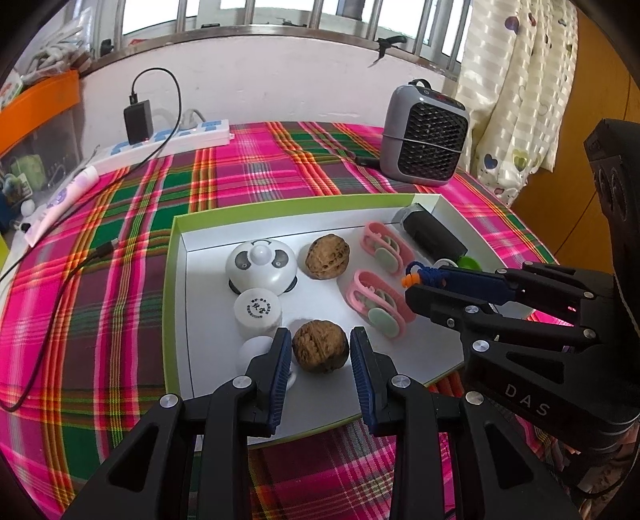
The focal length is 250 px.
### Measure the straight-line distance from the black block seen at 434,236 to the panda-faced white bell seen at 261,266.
about 13.9cm

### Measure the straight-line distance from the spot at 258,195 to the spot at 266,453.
about 21.7cm

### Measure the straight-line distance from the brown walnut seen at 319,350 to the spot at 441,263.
about 11.5cm

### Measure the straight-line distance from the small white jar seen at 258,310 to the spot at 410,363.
about 9.7cm

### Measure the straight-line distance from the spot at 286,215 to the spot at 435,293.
about 11.8cm

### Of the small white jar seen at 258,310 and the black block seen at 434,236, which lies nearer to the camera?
the small white jar

